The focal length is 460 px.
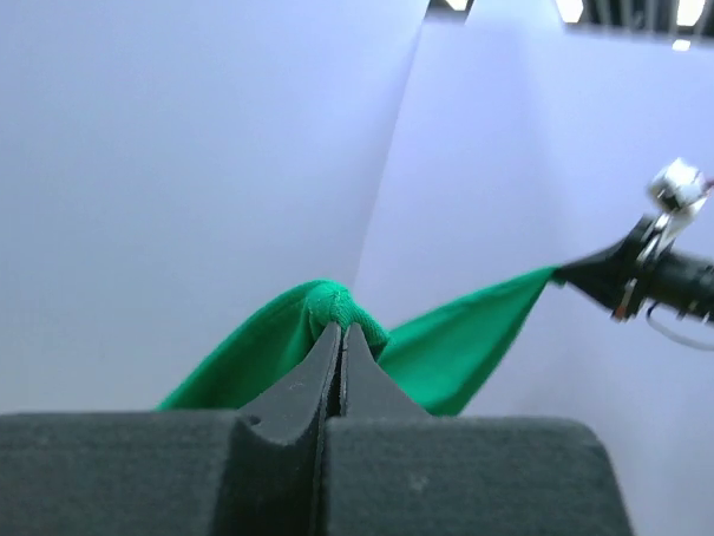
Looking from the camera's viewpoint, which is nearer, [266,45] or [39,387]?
[39,387]

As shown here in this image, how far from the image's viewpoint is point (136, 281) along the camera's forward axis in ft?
1.95

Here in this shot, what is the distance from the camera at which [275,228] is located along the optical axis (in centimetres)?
76.8

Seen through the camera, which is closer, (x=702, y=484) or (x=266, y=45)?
(x=266, y=45)

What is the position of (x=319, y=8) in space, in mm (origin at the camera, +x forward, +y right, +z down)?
(681, -55, -380)

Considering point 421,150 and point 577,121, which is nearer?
point 577,121

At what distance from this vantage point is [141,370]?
2.121 feet

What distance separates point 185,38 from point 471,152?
529 millimetres

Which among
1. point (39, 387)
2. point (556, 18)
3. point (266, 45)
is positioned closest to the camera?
point (39, 387)

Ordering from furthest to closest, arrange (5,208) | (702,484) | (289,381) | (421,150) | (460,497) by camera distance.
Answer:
(421,150), (702,484), (5,208), (289,381), (460,497)

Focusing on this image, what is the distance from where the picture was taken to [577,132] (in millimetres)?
757

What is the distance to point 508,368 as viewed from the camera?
86.2cm

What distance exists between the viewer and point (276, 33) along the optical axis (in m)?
0.64

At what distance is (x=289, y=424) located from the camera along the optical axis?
0.07 metres

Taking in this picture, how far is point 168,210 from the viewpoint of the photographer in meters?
0.60

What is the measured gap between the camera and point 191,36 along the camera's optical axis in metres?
0.54

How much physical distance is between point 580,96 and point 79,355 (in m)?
0.83

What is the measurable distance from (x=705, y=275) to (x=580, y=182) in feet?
1.22

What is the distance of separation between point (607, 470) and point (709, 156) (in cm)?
82.2

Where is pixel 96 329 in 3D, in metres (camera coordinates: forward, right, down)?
(0.573, -0.325, 0.077)

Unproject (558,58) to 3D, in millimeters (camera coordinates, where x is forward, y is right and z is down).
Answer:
(762, 336, -348)

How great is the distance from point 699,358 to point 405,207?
566 millimetres

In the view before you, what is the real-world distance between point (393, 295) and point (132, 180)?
581 mm
